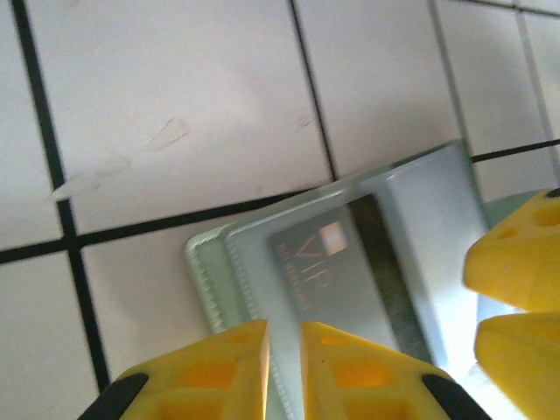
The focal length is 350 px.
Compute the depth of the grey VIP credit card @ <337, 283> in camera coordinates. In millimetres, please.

It's about 130 mm away.

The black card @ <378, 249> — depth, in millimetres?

It's about 141 mm away.

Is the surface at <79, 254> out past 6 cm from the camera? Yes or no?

Yes

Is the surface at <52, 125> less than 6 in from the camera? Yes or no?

Yes

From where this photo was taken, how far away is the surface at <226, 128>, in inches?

Looks like 5.0 in.

